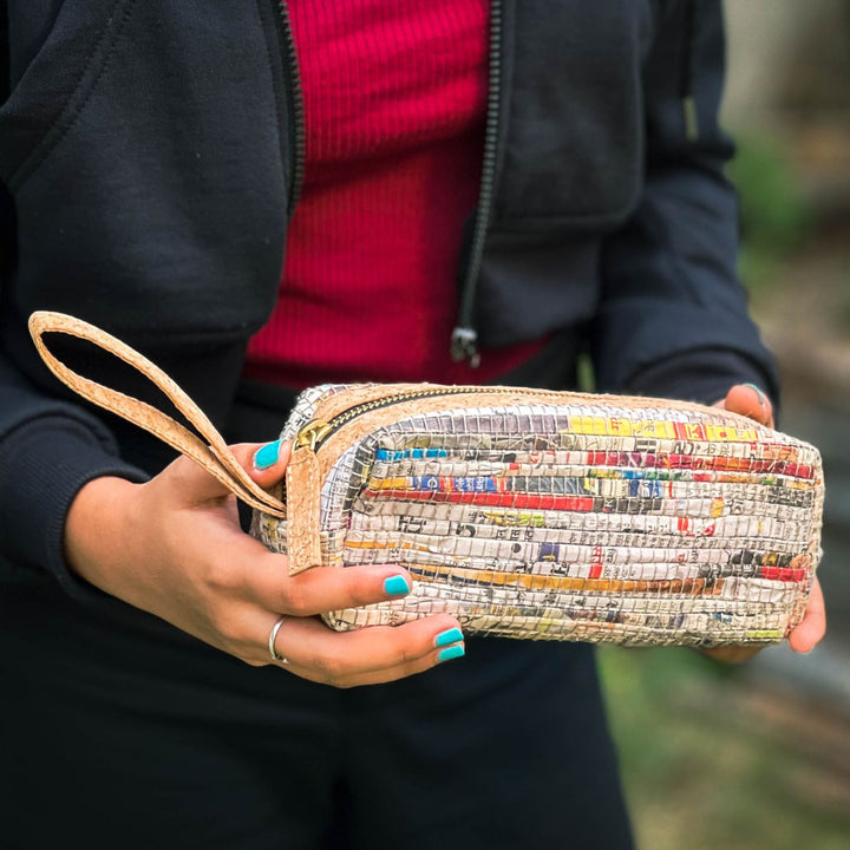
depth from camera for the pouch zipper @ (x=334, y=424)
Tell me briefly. Close to 72.6 centimeters.
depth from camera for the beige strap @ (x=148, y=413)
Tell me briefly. Close to 73.1 centimeters.
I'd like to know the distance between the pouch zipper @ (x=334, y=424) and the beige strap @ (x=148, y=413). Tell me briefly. Straight line: 7.8 centimeters.
